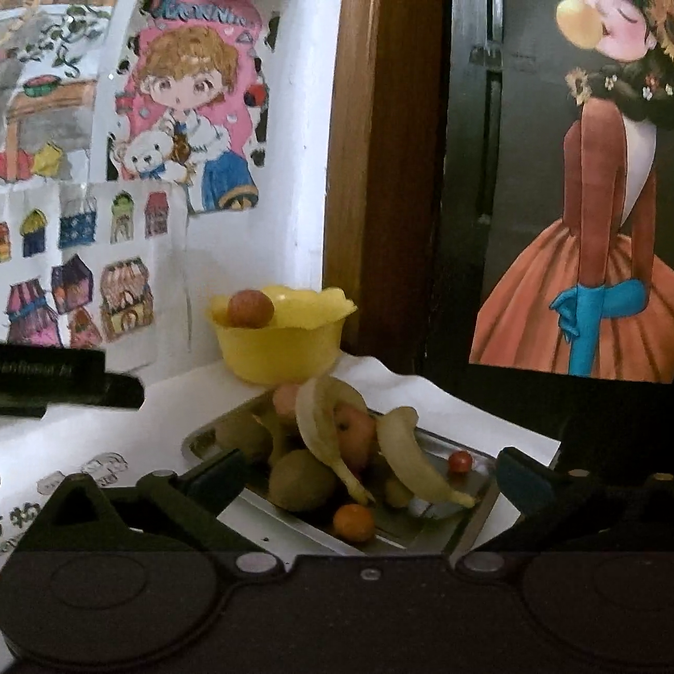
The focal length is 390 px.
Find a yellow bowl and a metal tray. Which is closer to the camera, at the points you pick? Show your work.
Yellow bowl: pixel (298, 347), depth ≈ 47.4 cm
Metal tray: pixel (419, 530), depth ≈ 31.0 cm
Depths: 31.0 < 47.4
Closer: metal tray
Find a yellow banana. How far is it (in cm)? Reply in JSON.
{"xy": [402, 452], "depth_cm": 33.0}
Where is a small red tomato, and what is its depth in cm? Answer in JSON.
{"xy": [460, 462], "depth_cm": 38.3}
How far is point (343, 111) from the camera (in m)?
0.527
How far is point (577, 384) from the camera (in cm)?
84.0
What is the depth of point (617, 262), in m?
0.712
